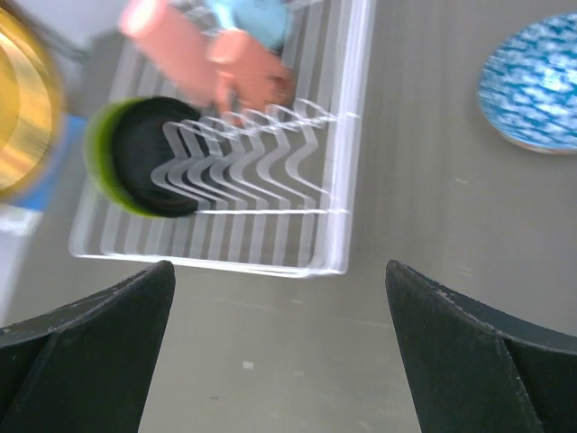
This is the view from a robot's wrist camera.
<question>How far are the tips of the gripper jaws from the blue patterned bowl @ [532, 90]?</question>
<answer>approximately 12.2 inches</answer>
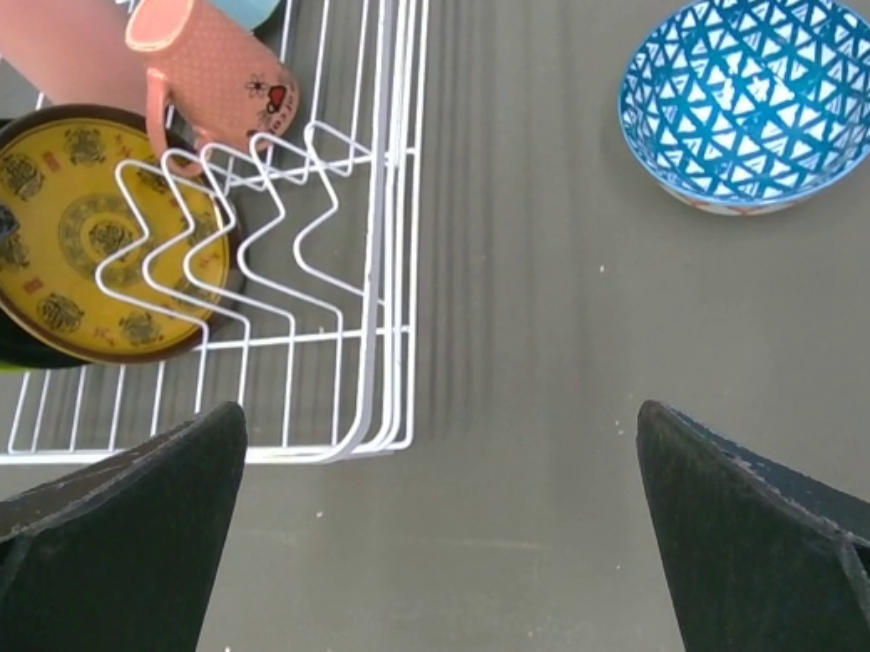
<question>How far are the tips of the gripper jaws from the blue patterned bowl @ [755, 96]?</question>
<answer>approximately 11.5 inches</answer>
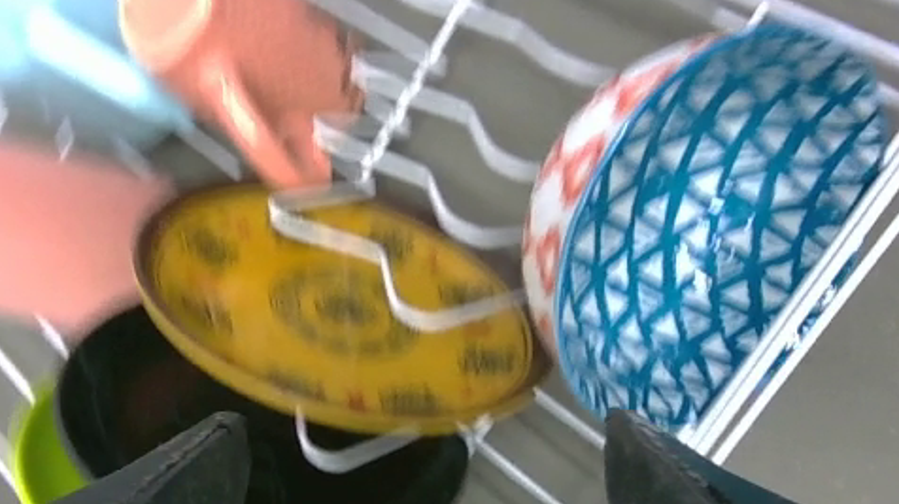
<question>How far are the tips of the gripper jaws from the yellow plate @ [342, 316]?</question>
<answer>approximately 4.8 inches</answer>
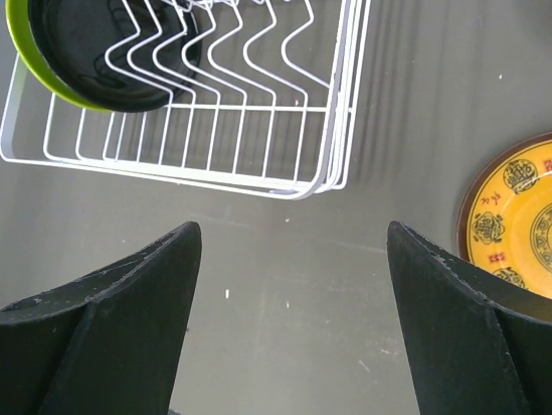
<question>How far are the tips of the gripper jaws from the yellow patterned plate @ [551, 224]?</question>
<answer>approximately 8.2 inches</answer>
